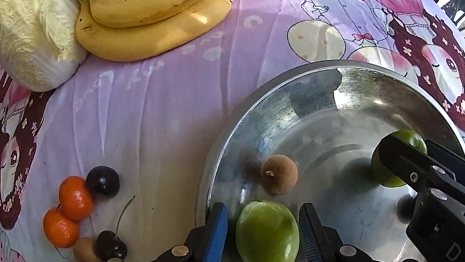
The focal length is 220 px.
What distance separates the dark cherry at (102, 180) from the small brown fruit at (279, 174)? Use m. 0.134 m
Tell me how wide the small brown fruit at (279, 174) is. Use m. 0.025 m
